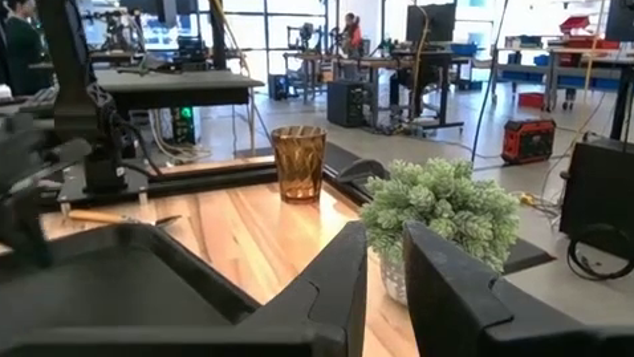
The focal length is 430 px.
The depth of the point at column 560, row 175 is 130 in.
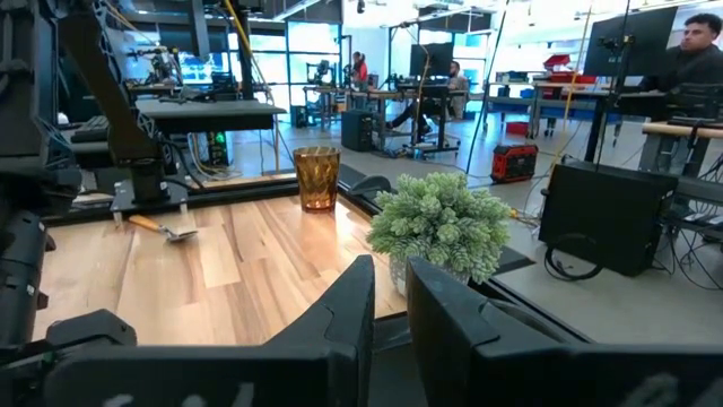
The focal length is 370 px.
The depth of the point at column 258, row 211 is 28 in.
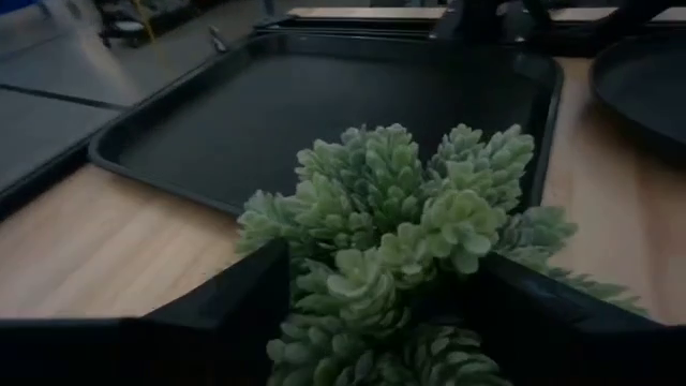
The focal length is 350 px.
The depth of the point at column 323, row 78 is 19 in.
